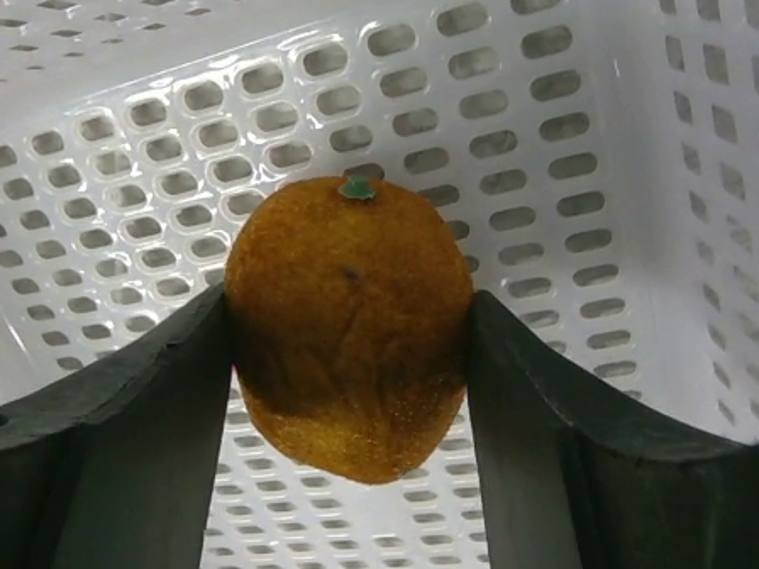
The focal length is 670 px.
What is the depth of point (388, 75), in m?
0.147
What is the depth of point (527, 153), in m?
0.148
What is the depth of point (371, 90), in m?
0.149
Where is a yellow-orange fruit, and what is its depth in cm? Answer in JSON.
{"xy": [348, 327], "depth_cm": 12.4}
